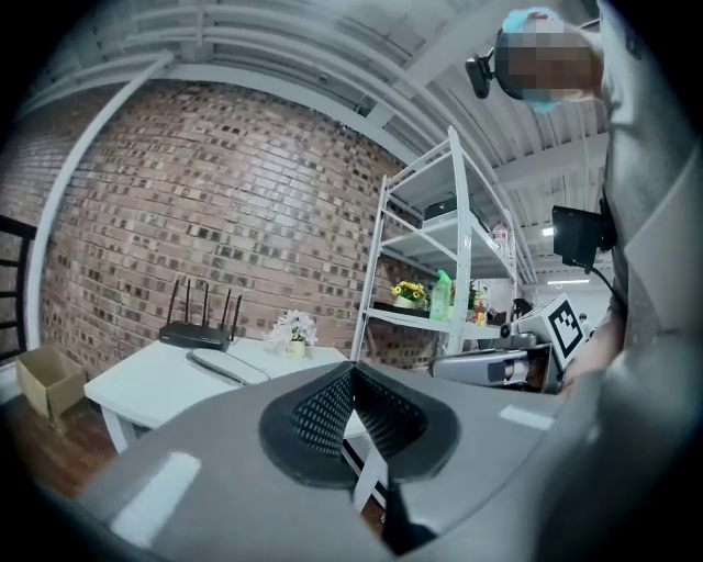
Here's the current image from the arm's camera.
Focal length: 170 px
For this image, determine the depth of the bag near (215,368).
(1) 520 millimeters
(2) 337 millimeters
(2)
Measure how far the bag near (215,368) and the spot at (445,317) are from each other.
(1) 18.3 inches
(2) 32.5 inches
(2)
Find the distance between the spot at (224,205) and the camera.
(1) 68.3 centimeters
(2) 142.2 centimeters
(1)
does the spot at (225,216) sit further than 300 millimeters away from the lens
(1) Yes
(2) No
(1)
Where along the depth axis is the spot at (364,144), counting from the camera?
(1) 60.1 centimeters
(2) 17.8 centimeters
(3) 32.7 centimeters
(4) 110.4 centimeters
(4)
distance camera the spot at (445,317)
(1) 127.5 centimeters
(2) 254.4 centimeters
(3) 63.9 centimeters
(3)
